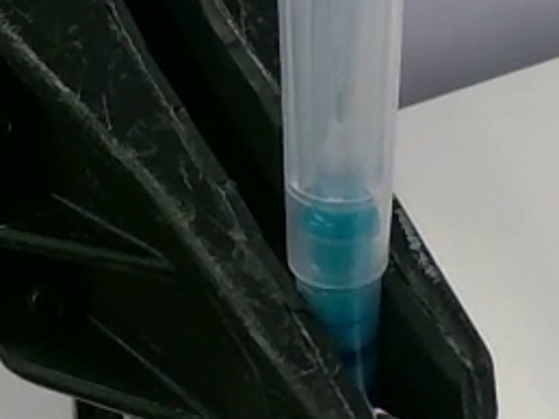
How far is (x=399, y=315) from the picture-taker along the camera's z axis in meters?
0.101

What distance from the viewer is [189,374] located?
0.386 ft

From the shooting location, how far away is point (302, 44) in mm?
84

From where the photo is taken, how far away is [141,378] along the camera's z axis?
127 mm

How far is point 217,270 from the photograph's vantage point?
10.1 cm

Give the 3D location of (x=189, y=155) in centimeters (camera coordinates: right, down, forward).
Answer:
(-1.1, -0.6, 10.7)

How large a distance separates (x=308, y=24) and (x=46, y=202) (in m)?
0.072

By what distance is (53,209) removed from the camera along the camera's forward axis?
0.138 meters

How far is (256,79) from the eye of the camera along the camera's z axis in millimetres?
116

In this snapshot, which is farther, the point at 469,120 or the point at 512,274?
the point at 469,120

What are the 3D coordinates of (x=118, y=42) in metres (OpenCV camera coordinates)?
(-0.020, -0.021, 0.114)

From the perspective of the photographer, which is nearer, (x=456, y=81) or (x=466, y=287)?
(x=466, y=287)

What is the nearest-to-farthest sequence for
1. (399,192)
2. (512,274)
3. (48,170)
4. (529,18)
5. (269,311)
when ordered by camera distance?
(269,311) → (48,170) → (512,274) → (399,192) → (529,18)

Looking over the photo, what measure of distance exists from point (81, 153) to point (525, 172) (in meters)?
0.591

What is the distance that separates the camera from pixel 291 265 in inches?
3.95

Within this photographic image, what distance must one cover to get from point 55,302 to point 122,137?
1.91 inches

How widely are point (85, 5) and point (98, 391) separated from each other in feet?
0.180

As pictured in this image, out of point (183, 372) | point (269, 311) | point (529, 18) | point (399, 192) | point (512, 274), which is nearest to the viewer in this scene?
point (269, 311)

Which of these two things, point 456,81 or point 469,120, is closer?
point 469,120

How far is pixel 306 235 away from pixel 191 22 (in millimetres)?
40

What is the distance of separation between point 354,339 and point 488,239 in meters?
0.539

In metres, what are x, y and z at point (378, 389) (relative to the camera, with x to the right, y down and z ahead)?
(0.013, 0.023, 0.107)

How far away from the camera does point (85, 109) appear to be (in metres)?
0.108
